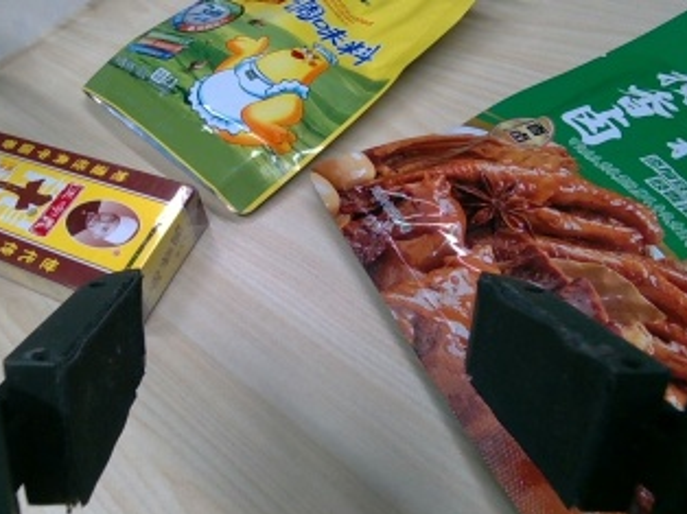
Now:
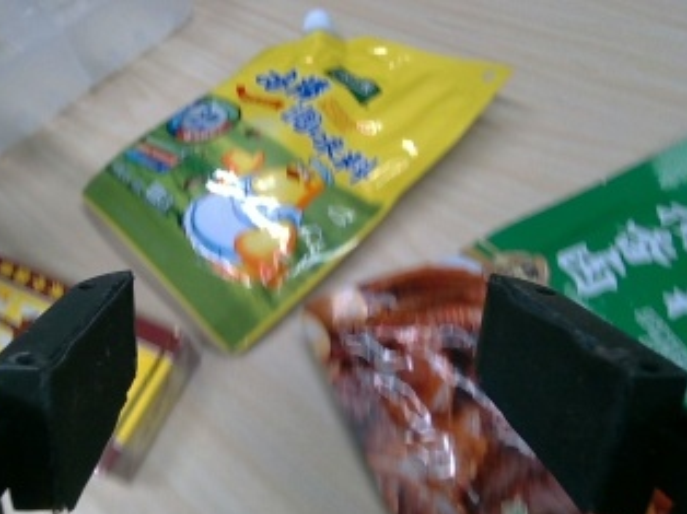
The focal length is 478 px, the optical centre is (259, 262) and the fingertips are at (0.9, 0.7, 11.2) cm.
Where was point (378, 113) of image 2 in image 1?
[379, 7]
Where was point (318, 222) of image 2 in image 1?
[324, 95]
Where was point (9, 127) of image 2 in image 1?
[7, 37]
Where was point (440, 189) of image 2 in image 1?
[439, 72]
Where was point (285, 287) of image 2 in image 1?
[293, 151]
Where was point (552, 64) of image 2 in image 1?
out of view
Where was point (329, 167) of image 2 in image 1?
[333, 50]
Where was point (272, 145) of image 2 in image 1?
[276, 31]
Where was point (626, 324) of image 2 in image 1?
[631, 166]
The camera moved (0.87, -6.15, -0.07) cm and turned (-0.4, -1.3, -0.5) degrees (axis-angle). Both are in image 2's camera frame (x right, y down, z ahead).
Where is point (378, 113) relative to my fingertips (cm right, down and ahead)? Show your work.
In image 1: (379, 7)
Lens distortion: small
Without the rotation = (379, 7) rotated by (0.4, 1.3, 0.5) degrees = (393, 2)
Disparity in y = 2 − 113 = -111 px
Pixels from centre = 2 − 262 = -260 px
Depth = (focal length × move down − pixels from centre × move ahead) / disparity = (478 × (-6.15) − (-260) × (-0.07)) / (-111) = (-2939.7 − 18.2) / (-111) = -2957.9 / (-111) = 26.6 cm
Right of the camera = (x − centre x) × depth / focal length = (378 − 259) × 26.6 / 478 = 6.6 cm
Down from the camera = (y − centre y) × depth / focal length = (113 − 262) × 26.6 / 478 = -8.3 cm
From the fingertips = (right, down, depth) − fingertips = (6.6, -8.3, 26.6) − (0.9, 0.7, 11.2) = (5.7, -9.0, 15.4) cm
Between the fingers? no
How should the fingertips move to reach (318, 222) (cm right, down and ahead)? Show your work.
In image 1: (324, 95)
Lens distortion: small
Without the rotation = (324, 95) rotated by (0.4, 1.3, 0.5) degrees = (337, 91)
Disparity in y = 91 − 222 = -131 px
Pixels from centre = 91 − 262 = -171 px
Depth = (focal length × move down − pixels from centre × move ahead) / disparity = (478 × (-6.15) − (-171) × (-0.07)) / (-131) = (-2939.7 − 11.97) / (-131) = -2951.67 / (-131) = 22.5 cm
Right of the camera = (x − centre x) × depth / focal length = (318 − 259) × 22.5 / 478 = 2.8 cm
Down from the camera = (y − centre y) × depth / focal length = (222 − 262) × 22.5 / 478 = -1.9 cm
From the fingertips = (right, down, depth) − fingertips = (2.8, -1.9, 22.5) − (0.9, 0.7, 11.2) = (1.9, -2.6, 11.3) cm
Between the fingers? no
